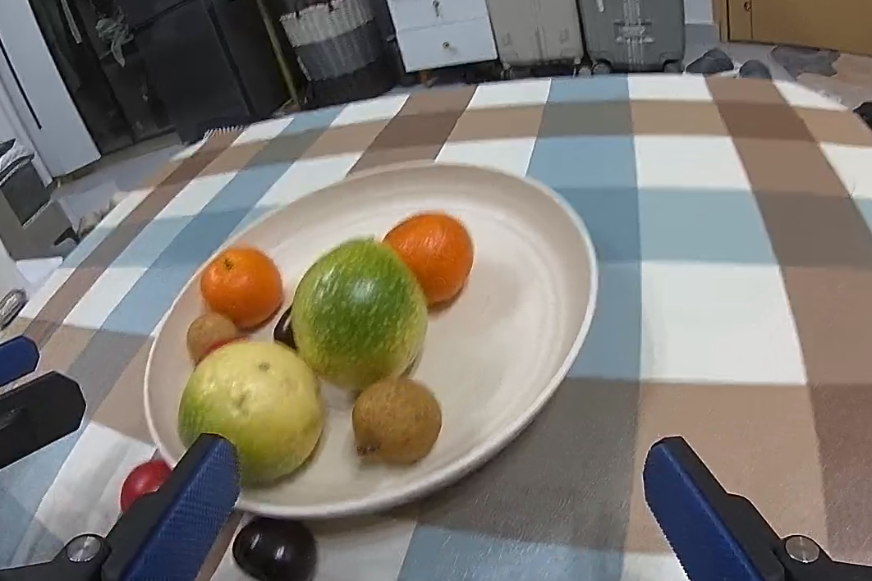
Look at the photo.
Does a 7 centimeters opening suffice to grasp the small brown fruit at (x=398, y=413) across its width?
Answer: Yes
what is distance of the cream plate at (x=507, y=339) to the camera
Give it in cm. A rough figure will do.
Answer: That's 22 centimeters.
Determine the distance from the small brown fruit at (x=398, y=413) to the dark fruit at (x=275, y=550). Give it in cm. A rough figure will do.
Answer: approx 6 centimeters
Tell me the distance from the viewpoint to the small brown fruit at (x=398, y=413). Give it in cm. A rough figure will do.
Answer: Maybe 17 centimeters.
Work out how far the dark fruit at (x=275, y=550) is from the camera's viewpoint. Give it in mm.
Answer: Somewhere near 146 millimeters.
